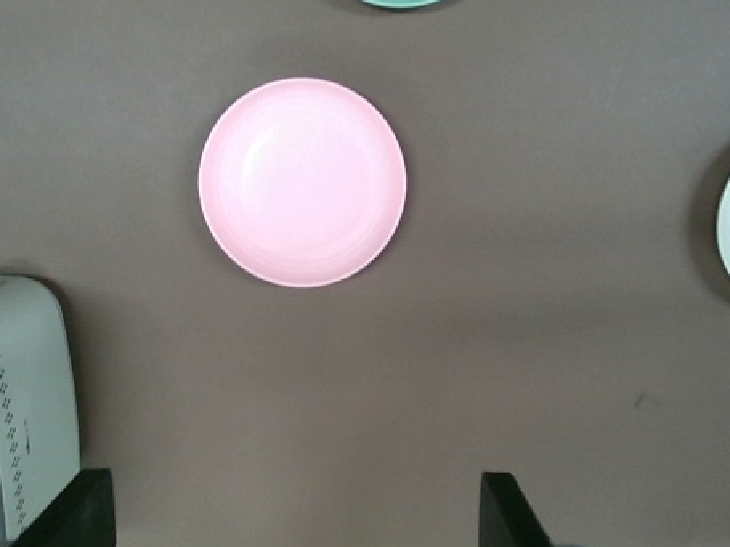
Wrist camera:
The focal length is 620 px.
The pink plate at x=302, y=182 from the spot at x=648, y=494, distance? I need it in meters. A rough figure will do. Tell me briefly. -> roughly 0.52 m
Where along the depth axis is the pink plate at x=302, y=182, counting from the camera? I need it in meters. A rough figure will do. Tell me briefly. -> Estimated at 0.62 m.
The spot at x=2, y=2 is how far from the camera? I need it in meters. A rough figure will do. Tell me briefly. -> Roughly 0.57 m.
